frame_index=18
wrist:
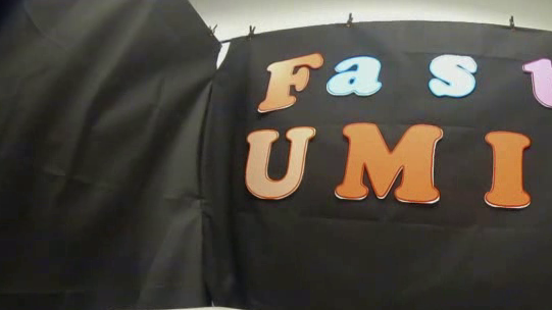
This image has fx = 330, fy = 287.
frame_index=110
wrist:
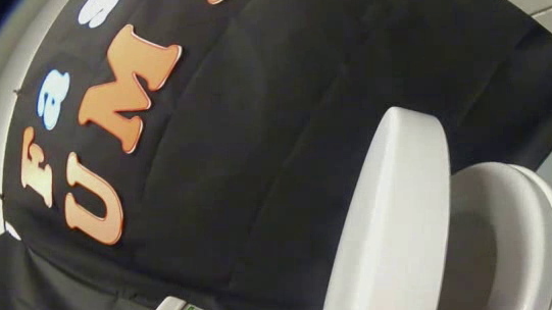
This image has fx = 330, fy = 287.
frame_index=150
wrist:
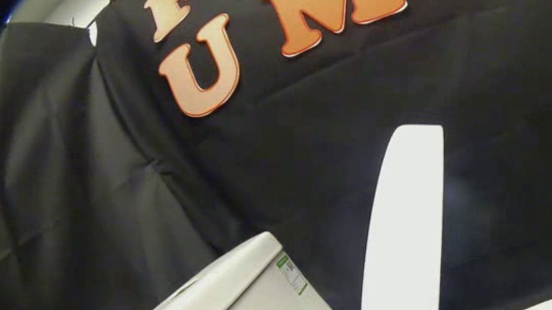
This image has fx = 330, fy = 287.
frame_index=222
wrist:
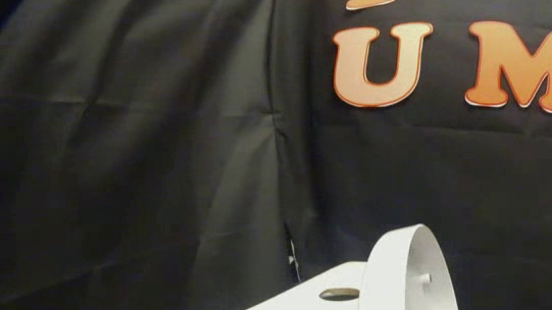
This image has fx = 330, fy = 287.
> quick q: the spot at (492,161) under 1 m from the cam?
yes
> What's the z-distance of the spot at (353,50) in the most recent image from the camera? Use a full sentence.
The spot at (353,50) in the most recent image has a depth from the camera of 1.11 m.
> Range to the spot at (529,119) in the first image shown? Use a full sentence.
From the look of it, the spot at (529,119) in the first image shown is 1.02 m from the camera.
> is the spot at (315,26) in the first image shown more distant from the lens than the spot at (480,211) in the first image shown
yes
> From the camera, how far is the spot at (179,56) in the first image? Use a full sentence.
The distance between the lens and the spot at (179,56) in the first image is 1.66 m.
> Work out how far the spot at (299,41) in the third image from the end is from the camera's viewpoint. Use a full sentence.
The distance between the camera and the spot at (299,41) in the third image from the end comes out to 0.91 m.
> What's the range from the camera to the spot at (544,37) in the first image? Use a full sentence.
Measured from the camera, the spot at (544,37) in the first image is 1.16 m away.
